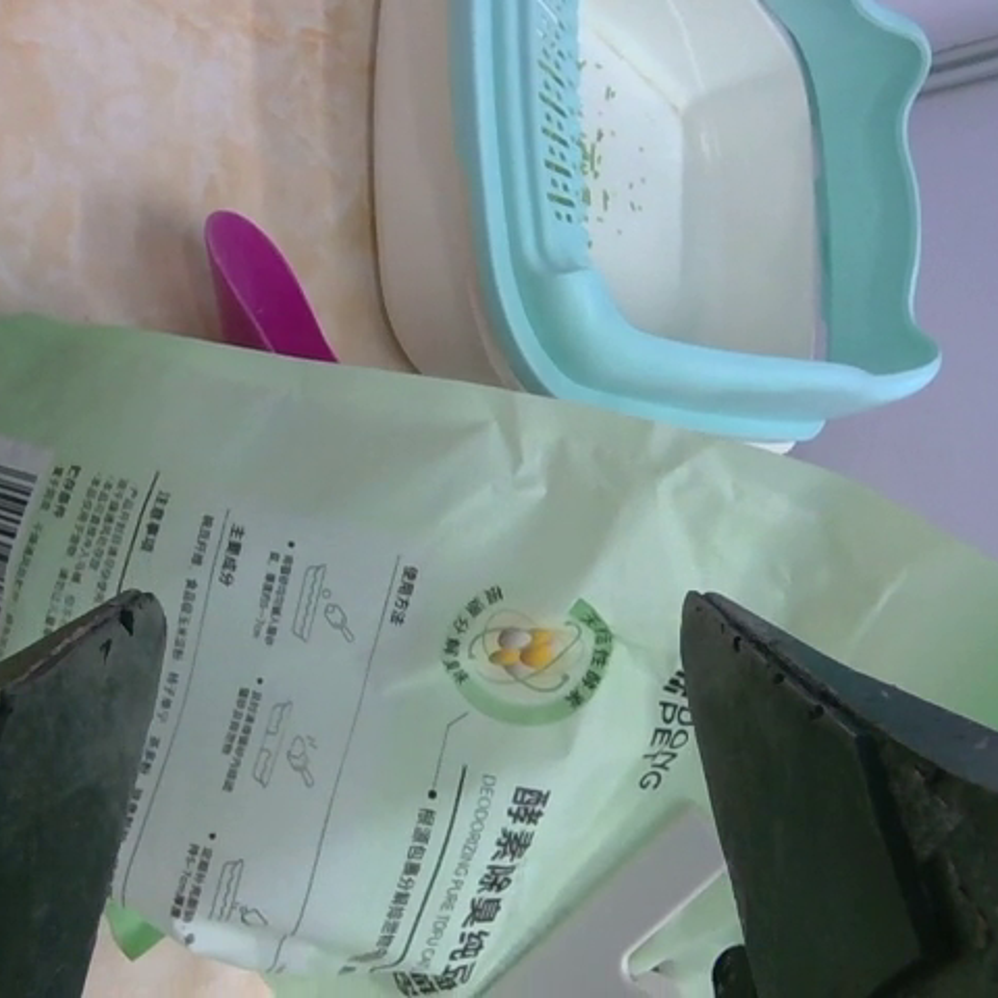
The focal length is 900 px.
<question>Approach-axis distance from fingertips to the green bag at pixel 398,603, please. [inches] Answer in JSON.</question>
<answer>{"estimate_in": 2.4}</answer>
